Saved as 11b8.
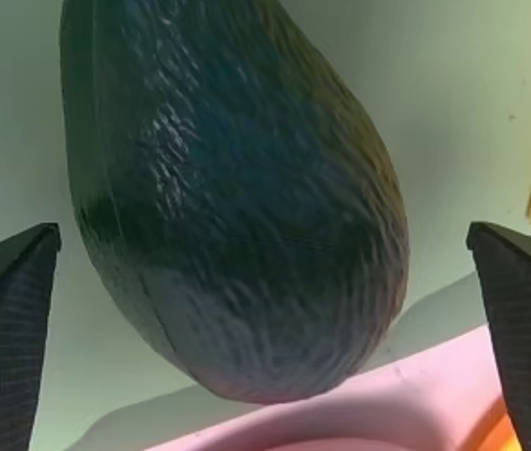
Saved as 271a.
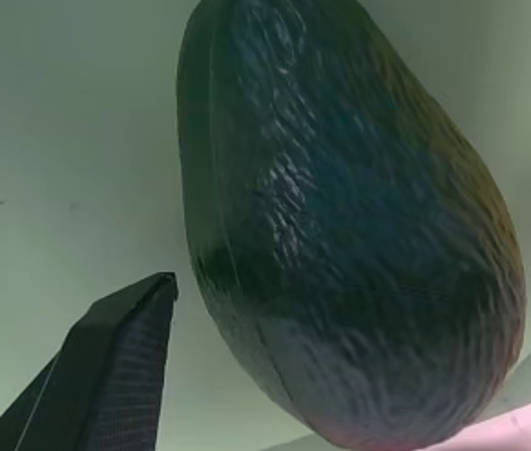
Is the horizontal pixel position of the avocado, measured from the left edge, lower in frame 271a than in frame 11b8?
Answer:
No.
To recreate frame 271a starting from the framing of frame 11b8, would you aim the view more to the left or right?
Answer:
Left.
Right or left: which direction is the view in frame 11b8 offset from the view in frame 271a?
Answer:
Right.
